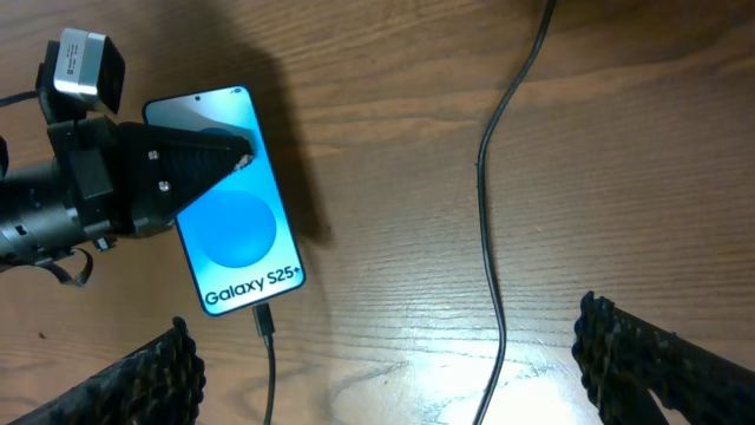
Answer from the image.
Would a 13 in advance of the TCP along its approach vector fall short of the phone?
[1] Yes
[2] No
[2] No
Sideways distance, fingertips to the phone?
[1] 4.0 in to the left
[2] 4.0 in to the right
[1] 4.0 in to the left
